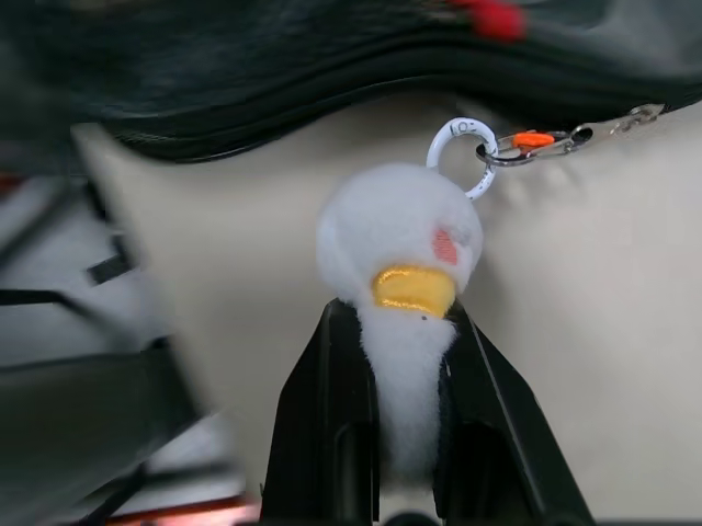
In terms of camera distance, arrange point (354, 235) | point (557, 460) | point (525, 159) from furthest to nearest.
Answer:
point (525, 159), point (354, 235), point (557, 460)

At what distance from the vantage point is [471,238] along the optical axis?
0.082 m

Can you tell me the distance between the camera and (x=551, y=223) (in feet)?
0.397

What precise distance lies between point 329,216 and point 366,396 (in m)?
0.037

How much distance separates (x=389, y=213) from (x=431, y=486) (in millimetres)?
45

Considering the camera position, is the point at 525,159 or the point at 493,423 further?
the point at 525,159

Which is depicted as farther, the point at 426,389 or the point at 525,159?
the point at 525,159

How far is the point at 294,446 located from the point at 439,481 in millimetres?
24

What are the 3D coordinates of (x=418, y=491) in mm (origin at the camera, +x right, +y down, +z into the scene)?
(11, 35, 65)

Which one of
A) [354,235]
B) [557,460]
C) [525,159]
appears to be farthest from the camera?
[525,159]

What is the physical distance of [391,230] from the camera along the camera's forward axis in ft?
0.252

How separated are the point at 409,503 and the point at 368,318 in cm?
2.9

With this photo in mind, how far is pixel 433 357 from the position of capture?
67 millimetres

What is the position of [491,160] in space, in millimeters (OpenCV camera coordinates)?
(36, -25, 106)

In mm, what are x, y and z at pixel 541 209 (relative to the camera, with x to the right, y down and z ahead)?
(55, -15, 120)

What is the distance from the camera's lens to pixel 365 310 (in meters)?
0.074

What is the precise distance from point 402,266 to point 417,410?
2.4 centimetres

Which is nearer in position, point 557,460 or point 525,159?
point 557,460

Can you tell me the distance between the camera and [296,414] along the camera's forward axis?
0.204 feet

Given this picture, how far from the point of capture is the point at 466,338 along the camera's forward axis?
0.071 metres

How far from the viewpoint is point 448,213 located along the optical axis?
0.262ft

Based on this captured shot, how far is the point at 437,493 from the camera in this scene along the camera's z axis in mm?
66
